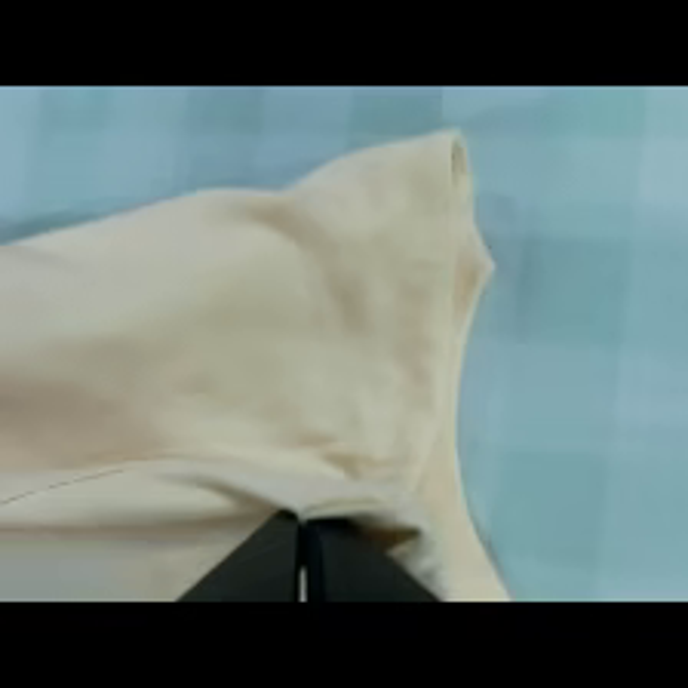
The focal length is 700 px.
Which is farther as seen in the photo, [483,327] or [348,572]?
[483,327]

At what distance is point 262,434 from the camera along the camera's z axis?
0.940 feet

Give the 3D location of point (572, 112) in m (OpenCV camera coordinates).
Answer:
(0.115, -0.113, 0.296)

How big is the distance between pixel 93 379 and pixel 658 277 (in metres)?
0.233

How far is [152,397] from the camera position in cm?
29.3

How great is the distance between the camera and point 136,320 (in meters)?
0.296

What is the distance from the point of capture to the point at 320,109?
0.324 meters

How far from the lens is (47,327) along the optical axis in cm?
30.1

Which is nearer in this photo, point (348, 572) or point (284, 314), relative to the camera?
point (348, 572)

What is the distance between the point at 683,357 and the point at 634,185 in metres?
0.073

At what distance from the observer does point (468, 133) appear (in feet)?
1.002

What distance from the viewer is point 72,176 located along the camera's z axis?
0.351 m

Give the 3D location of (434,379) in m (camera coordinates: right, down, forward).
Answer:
(0.055, -0.001, 0.286)

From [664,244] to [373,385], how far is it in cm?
12.8

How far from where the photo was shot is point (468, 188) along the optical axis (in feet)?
0.987

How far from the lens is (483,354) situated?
292mm

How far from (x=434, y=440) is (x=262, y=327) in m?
0.084

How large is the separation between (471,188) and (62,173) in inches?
7.85

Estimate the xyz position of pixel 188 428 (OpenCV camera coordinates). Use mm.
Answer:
(-45, 19, 290)

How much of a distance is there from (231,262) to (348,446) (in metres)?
0.091
